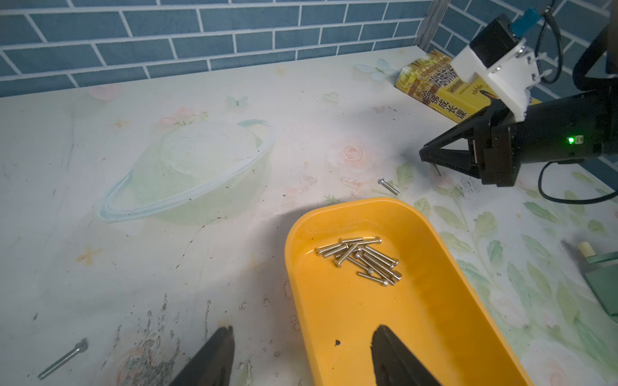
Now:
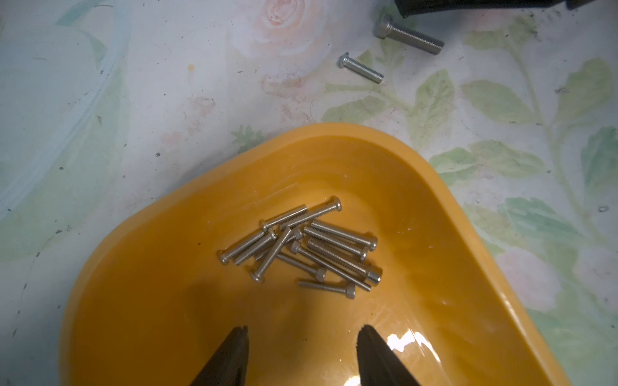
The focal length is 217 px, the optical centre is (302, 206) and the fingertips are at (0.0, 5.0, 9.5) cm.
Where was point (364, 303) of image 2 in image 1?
[391, 291]
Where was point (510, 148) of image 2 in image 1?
[456, 238]
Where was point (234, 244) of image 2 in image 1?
[325, 247]
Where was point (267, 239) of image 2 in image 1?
[344, 247]
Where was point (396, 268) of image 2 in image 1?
[407, 276]
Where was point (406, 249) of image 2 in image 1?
[413, 264]
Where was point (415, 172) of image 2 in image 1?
[426, 226]
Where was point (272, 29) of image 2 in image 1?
[347, 159]
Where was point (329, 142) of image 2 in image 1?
[388, 205]
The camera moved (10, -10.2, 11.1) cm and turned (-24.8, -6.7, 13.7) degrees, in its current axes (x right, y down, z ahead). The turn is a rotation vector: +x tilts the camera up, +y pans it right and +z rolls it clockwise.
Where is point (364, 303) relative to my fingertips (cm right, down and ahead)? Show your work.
In image 1: (391, 291)
Lens distortion: small
Corrected for the turn = (391, 291) rotated by (24.8, 6.7, -13.7) degrees = (424, 169)
Shift in y = 169 - 303 = -134 px
Pixels from centre = 169 - 206 = -37 px
Depth = (focal length * move down - pixels from centre * move ahead) / shift = (217 * (-10.2) - (-37) * 11.1) / (-134) = (-2213.4 - (-410.7)) / (-134) = -1802.7 / (-134) = 13.5 cm
Right of the camera ~ 3.9 cm
Down from the camera ~ 5.6 cm
Offset = (right, down, depth) - fingertips = (3.9, 5.6, 13.5) - (0.0, 5.0, 9.5) = (3.9, 0.6, 4.0) cm
Would the fingertips close on that exact spot? no
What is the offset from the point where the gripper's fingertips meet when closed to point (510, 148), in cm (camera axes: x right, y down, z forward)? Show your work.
In image 1: (456, 238)
Lens distortion: small, but non-square pixels can throw off triangulation
Depth ~ 14.6 cm
Right of the camera ~ 14.0 cm
Down from the camera ~ -3.7 cm
Offset = (right, down, depth) - fingertips = (14.0, -3.7, 14.6) - (0.0, 5.0, 9.5) = (14.0, -8.7, 5.1) cm
Would the fingertips close on that exact spot? no
